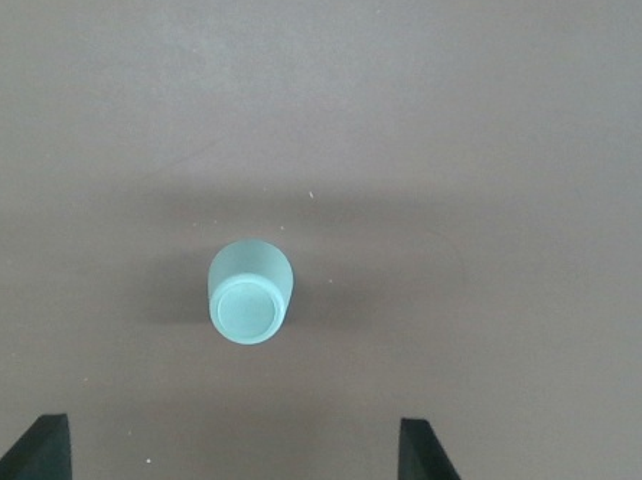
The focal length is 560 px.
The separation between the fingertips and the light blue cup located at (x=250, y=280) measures 9.9 inches.
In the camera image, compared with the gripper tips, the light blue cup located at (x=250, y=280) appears higher.
